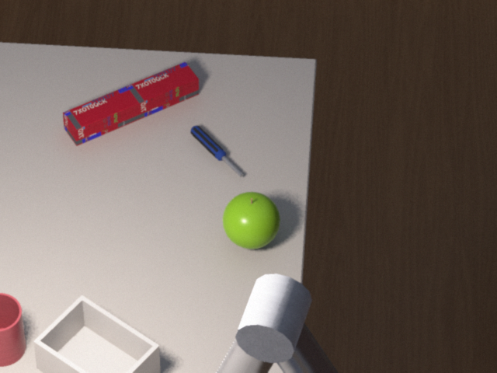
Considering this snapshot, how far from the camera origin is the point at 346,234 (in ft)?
14.094

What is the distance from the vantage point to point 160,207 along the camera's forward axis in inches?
123.71

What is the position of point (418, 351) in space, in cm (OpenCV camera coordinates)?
(32.4, 31.5, 411.2)

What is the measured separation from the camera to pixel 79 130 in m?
3.194

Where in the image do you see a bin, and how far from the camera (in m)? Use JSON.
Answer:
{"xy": [94, 343], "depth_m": 2.979}

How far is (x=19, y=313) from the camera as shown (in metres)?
2.915

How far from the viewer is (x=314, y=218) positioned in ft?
14.177

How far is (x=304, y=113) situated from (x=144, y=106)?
0.243 metres

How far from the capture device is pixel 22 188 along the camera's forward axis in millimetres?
3163

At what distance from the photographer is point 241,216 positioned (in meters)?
3.041

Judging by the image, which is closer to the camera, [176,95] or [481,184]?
[176,95]

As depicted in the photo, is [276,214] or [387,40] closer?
[276,214]

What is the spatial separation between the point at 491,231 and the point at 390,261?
0.220 metres

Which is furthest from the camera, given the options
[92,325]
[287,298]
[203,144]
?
[203,144]

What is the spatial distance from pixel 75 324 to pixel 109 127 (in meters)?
0.377

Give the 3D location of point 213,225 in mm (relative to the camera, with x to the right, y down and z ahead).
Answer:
(-50, 57, 3120)

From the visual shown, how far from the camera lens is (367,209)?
4338 millimetres

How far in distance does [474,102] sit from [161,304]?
64.95 inches
